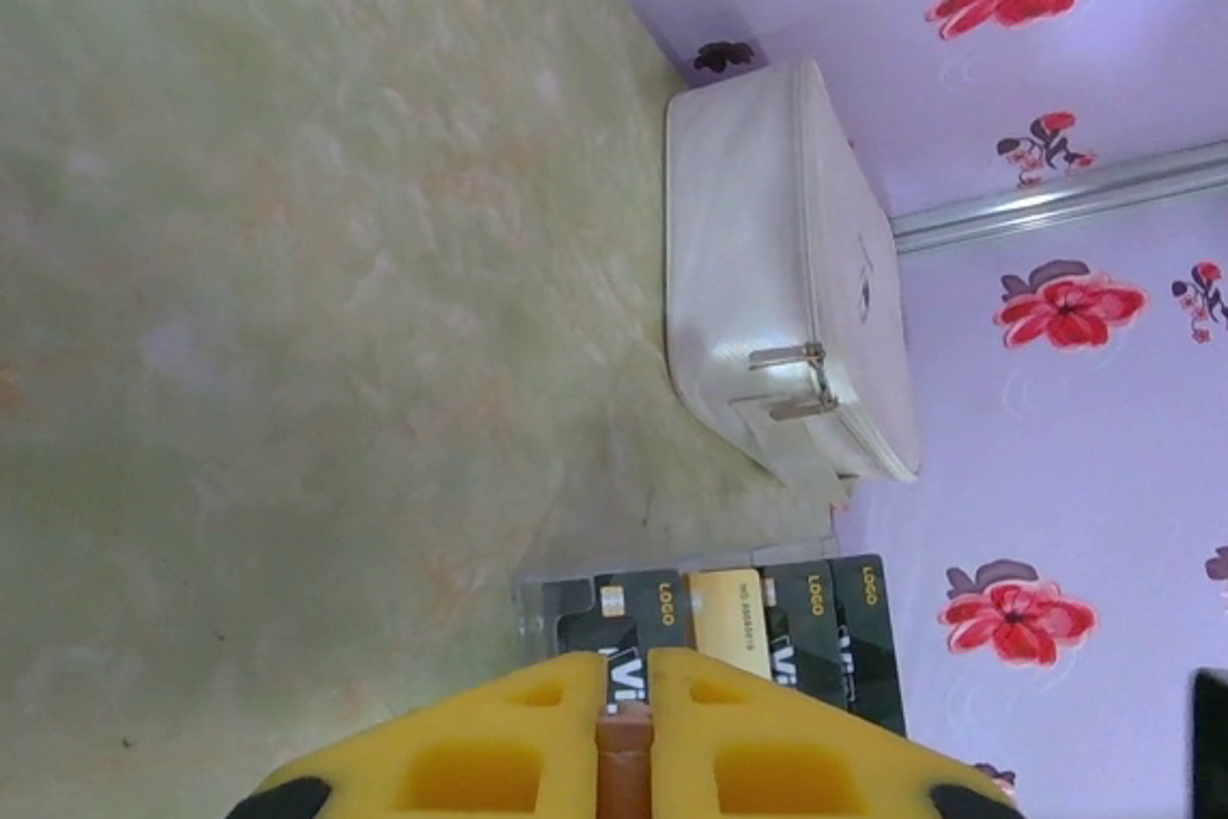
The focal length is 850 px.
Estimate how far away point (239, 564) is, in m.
0.214
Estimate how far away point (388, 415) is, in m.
0.271
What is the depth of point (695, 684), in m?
0.080
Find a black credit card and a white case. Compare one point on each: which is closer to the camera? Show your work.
Black credit card: pixel (861, 592), depth: about 35.0 cm
White case: pixel (783, 297), depth: about 44.9 cm
Comparison: 35.0 < 44.9
Answer: black credit card
